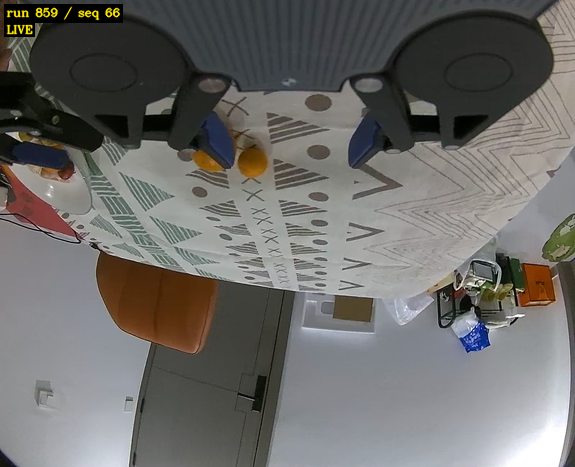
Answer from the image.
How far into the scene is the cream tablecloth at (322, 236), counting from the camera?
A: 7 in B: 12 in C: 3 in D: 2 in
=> B
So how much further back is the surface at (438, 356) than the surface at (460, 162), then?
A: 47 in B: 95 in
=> A
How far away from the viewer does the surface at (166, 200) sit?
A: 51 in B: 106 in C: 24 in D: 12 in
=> D
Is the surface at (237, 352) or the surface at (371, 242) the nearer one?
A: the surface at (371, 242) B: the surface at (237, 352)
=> A
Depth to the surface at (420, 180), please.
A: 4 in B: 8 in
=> B
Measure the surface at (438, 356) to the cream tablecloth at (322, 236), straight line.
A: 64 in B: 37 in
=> A
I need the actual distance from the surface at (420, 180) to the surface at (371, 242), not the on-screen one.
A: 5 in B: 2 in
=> A
